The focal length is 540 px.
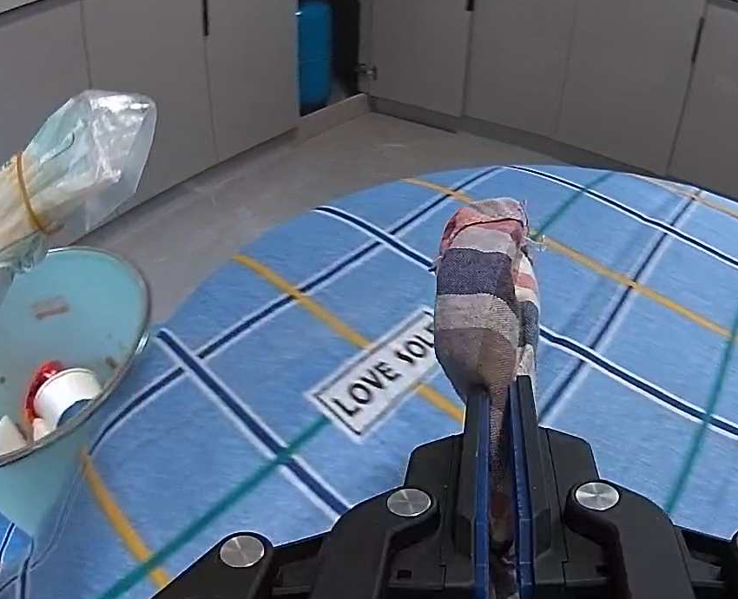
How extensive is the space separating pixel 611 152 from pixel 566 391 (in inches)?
67.87

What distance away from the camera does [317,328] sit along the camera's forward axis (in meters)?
0.307

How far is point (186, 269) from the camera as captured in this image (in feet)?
4.603

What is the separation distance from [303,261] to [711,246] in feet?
1.019

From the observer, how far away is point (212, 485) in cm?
22.5

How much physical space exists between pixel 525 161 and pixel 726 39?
33.80 inches

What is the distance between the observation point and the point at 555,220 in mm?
389

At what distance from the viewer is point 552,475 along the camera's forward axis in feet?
0.283

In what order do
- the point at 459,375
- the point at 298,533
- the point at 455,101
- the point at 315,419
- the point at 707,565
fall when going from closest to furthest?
1. the point at 707,565
2. the point at 459,375
3. the point at 298,533
4. the point at 315,419
5. the point at 455,101

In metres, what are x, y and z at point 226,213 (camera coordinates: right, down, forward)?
(-0.452, -0.256, 1.622)

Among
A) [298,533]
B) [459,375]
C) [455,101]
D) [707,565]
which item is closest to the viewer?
[707,565]

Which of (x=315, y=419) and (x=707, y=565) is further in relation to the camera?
(x=315, y=419)

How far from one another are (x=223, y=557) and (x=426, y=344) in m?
0.237

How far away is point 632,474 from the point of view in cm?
22.6

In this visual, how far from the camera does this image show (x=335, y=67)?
2128 millimetres

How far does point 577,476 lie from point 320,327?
231 millimetres

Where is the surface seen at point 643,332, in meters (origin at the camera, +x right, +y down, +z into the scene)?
(0.167, 0.023, 0.299)

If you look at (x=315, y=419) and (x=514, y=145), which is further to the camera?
(x=514, y=145)

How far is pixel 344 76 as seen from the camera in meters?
2.170

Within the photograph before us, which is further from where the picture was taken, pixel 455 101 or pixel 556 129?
pixel 455 101

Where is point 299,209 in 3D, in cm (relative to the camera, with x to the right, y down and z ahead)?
(-21.7, -27.1, 163.4)

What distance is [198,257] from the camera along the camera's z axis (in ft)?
4.741

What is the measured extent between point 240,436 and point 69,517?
0.097 m
